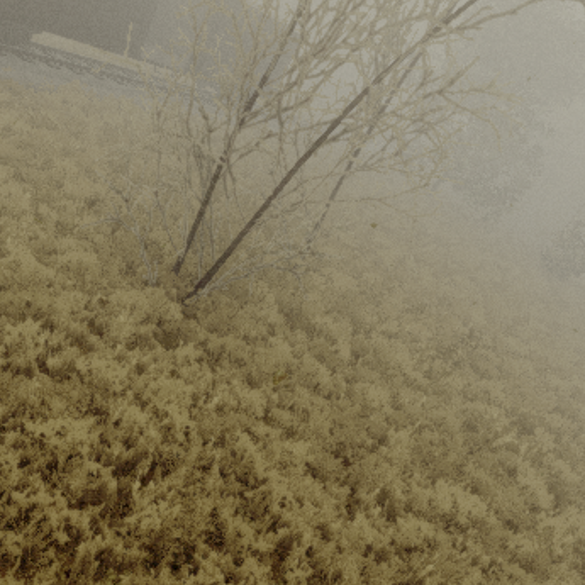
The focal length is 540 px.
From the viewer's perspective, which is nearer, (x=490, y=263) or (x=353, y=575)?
(x=353, y=575)

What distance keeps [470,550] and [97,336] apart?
5914mm

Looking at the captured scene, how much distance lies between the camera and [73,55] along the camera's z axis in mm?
21031

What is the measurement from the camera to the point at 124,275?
9.93 m

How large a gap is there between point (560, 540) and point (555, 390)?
6.54 meters

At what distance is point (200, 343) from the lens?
345 inches

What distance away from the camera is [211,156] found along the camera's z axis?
917cm

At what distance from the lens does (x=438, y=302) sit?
16.7 meters

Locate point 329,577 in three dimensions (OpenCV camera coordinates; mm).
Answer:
(403, 3083, 5935)

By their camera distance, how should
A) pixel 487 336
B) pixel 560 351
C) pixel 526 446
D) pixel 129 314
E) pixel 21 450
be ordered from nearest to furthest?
1. pixel 21 450
2. pixel 129 314
3. pixel 526 446
4. pixel 487 336
5. pixel 560 351

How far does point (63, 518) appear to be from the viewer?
484 cm

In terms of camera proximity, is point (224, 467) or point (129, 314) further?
point (129, 314)

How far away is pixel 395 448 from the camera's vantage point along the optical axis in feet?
27.9

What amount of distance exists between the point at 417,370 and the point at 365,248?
7.77 metres

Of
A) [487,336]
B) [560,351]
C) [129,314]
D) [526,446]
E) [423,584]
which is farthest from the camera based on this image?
[560,351]

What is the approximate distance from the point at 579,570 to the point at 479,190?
27.8m

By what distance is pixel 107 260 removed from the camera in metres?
9.57

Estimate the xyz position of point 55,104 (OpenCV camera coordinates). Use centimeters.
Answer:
(-693, -551, 1573)

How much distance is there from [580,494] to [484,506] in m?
3.26

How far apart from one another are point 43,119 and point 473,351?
12.1 meters

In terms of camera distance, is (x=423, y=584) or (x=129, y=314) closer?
(x=423, y=584)

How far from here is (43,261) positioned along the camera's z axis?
28.4 ft

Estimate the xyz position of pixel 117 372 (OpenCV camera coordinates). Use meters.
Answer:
(-2.17, 0.98, 6.73)
